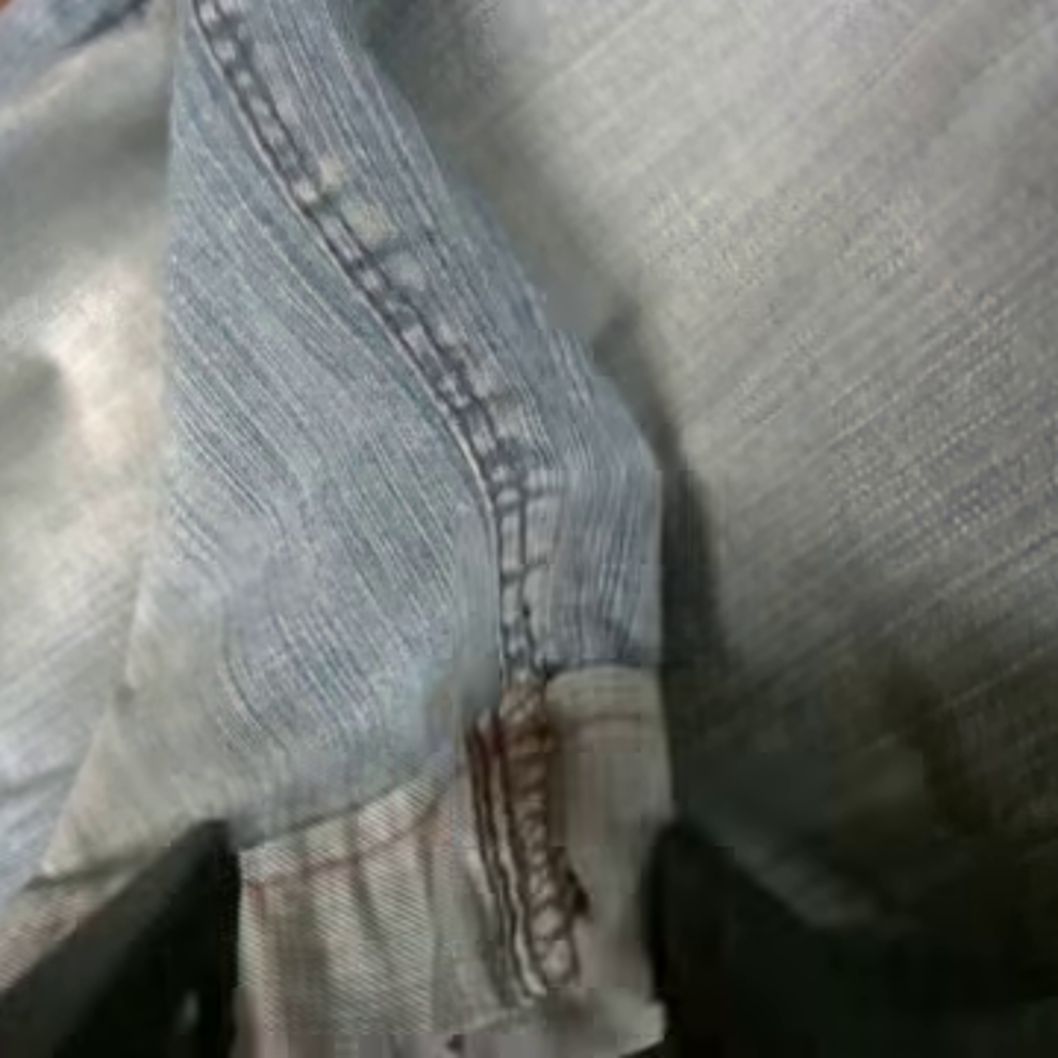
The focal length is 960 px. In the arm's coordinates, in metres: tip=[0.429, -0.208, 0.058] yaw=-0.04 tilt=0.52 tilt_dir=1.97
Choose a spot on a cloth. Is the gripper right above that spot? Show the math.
Cloth: pixel (371, 386)
Spot straight below the gripper: (462, 843)
Error right in the picture ≈ -0.012 m
Error up in the picture ≈ 0.051 m
Picture right, in the arm's axes = (cos(yaw), sin(yaw)) = (cos(-0.04), sin(-0.04)) = (0.999, -0.040)
Picture up, in the arm's axes = (-sin(yaw), cos(yaw)) = (0.040, 0.999)
Move = error right * picture right + error up * picture up = -0.012 * (0.999, -0.040) + 0.051 * (0.040, 0.999) = (-0.010, 0.051) m
Goal = tip + move = (0.429, -0.208) + (-0.010, 0.051) = (0.419, -0.157) m
Distance to move = sqrt((-0.010)^2 + 0.051^2) = 0.052 m
Lined up (within 0.02 m)? 0.052 >= 0.02, so no
